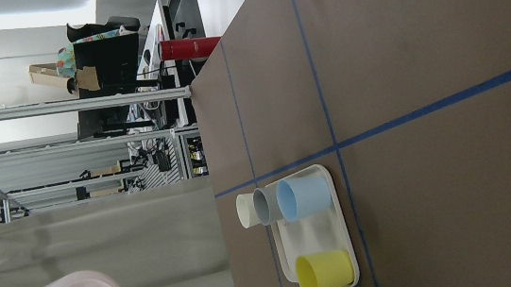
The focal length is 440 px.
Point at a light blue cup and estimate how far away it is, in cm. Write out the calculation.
Position in the image: (302, 196)
Edge pixels: (277, 203), (330, 190)
Span in the image = sqrt((330 - 277)**2 + (203 - 190)**2) = 55 px
Physical span ~ 9.7 cm
Depth = focal length * physical span / span in the image = 440 * 9.7 / 55 = 77.6 cm
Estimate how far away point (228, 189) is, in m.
1.33
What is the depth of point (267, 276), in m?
1.14
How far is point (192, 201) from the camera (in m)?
2.05
